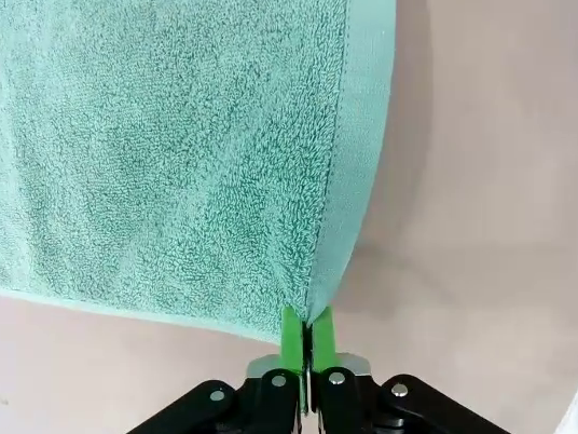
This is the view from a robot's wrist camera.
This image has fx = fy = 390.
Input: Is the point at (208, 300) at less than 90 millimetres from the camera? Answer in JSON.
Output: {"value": false}
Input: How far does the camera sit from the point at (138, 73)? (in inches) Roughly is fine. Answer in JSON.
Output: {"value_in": 6}
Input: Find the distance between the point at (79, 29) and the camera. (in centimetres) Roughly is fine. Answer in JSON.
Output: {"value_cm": 16}
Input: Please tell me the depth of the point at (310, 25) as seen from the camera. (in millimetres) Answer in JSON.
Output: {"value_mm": 141}
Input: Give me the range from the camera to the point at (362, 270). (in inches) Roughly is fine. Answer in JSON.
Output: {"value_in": 7}
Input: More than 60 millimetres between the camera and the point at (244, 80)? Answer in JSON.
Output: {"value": true}
